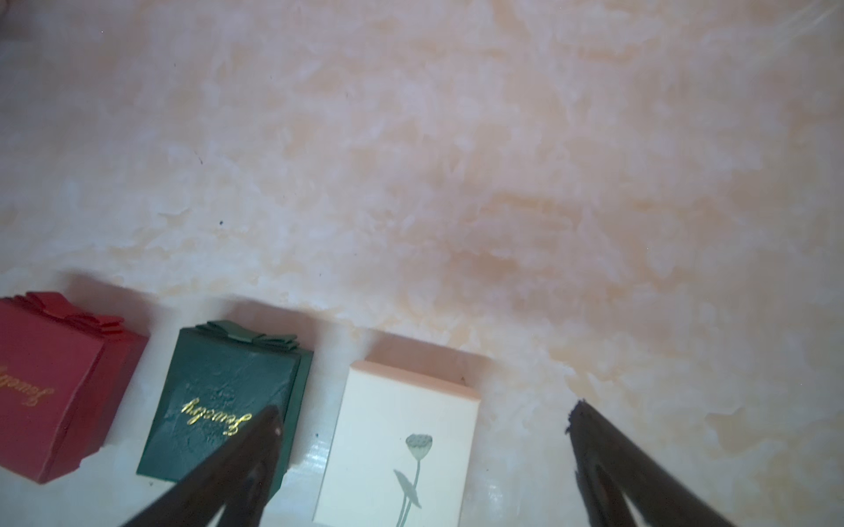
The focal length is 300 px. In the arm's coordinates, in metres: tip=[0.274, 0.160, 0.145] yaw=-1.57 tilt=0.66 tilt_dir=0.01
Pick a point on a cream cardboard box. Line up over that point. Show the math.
Cream cardboard box: pixel (394, 480)
Where the gripper would land: (426, 363)
Error right in the picture ≈ -0.018 m
Error up in the picture ≈ -0.058 m
Picture right, in the arm's axes = (cos(yaw), sin(yaw)) = (cos(-1.57), sin(-1.57)) = (0.001, -1.000)
Picture up, in the arm's axes = (-sin(yaw), cos(yaw)) = (1.000, 0.001)
Move = error right · picture right + error up · picture up = -0.018 · (0.001, -1.000) + (-0.058) · (1.000, 0.001) = (-0.058, 0.018) m
New position = tip + move = (0.274, 0.160) + (-0.058, 0.018) = (0.216, 0.178) m
Length of the move = √((-0.058)² + 0.018²) = 0.061 m
Lined up before the move (within 0.02 m)? 0.061 ≥ 0.02, so no
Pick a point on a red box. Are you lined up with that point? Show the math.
Red box: pixel (71, 352)
Where the gripper would land: (426, 363)
Error right in the picture ≈ -0.231 m
Error up in the picture ≈ 0.008 m
Picture right, in the arm's axes = (cos(yaw), sin(yaw)) = (cos(-1.57), sin(-1.57)) = (0.001, -1.000)
Picture up, in the arm's axes = (-sin(yaw), cos(yaw)) = (1.000, 0.001)
Move = error right · picture right + error up · picture up = -0.231 · (0.001, -1.000) + 0.008 · (1.000, 0.001) = (0.008, 0.231) m
New position = tip + move = (0.274, 0.160) + (0.008, 0.231) = (0.282, 0.391) m
Length of the move = √(0.008² + 0.231²) = 0.231 m
Lined up (within 0.02 m)? 0.231 ≥ 0.02, so no
